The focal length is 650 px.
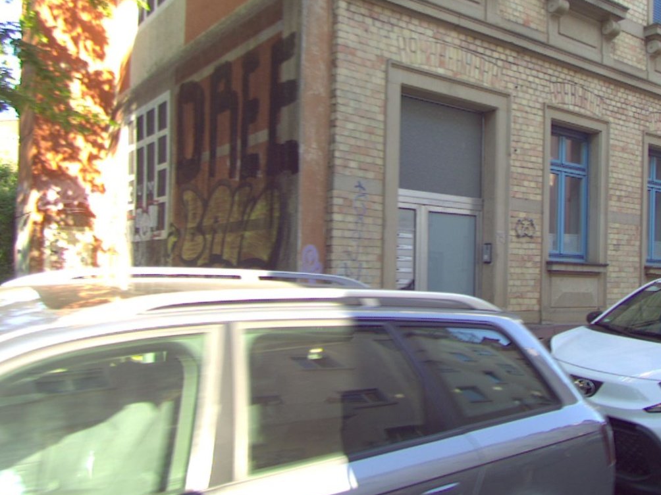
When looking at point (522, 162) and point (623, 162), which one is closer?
point (522, 162)

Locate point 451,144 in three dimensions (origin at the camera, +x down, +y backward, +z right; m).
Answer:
(-1.22, -8.09, 1.49)

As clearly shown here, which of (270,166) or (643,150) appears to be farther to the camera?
(643,150)

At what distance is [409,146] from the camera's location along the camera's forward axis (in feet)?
24.1

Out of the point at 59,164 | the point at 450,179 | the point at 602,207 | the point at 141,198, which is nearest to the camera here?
the point at 450,179

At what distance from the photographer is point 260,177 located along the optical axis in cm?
718

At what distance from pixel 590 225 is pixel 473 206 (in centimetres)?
231

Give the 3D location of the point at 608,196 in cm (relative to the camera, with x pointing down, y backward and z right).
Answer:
(-68, -908, 389)

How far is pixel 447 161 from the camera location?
8.50 m

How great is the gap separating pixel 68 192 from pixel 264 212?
6.30 meters

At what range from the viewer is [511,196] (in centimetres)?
793

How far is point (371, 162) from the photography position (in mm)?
6749

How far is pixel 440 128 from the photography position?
7672mm

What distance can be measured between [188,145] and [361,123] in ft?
10.6

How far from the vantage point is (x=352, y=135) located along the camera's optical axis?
6.61 meters

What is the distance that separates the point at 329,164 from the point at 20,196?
8645 mm

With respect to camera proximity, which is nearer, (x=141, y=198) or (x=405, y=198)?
(x=405, y=198)

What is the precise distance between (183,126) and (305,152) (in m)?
3.30

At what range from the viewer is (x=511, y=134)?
7973 millimetres

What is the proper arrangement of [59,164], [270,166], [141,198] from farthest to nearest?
[59,164]
[141,198]
[270,166]

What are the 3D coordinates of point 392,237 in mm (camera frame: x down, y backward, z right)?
(-98, -6874, 647)

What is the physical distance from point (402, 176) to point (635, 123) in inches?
181

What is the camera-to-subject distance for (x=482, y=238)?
25.6 ft
